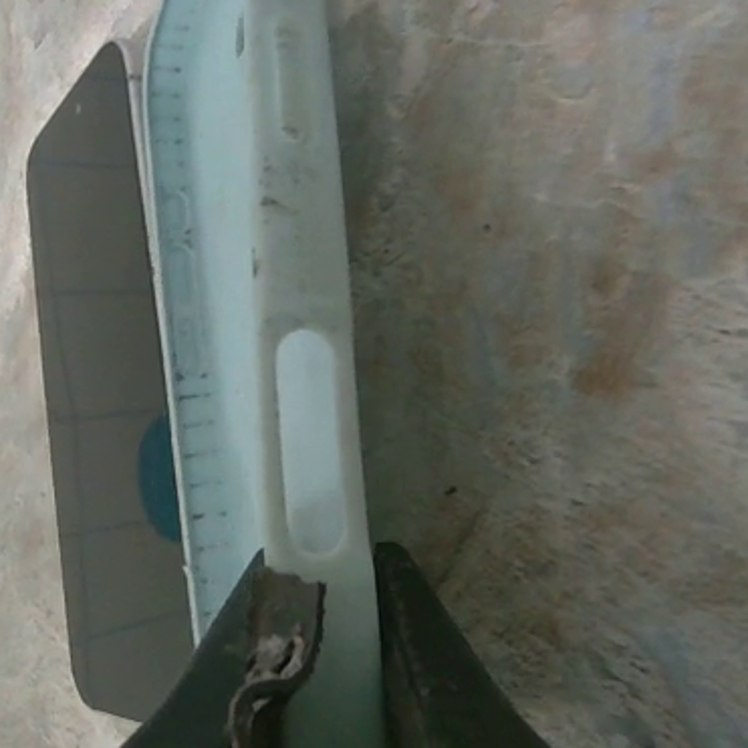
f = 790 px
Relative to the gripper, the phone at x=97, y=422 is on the left.
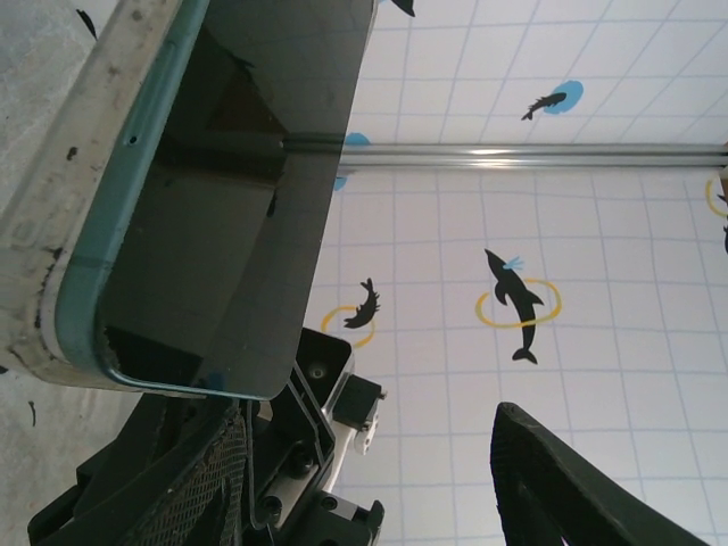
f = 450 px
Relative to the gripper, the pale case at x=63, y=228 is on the left.
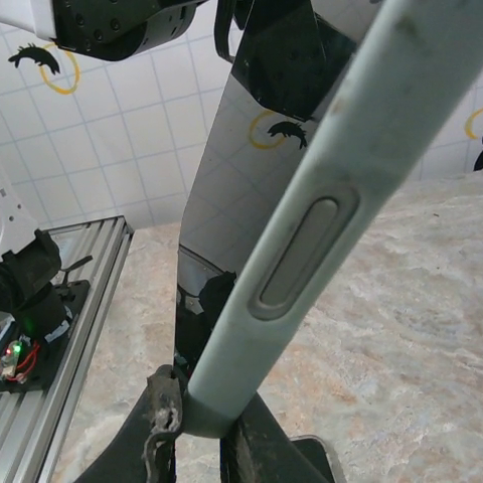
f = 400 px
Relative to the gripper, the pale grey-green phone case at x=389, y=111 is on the right.
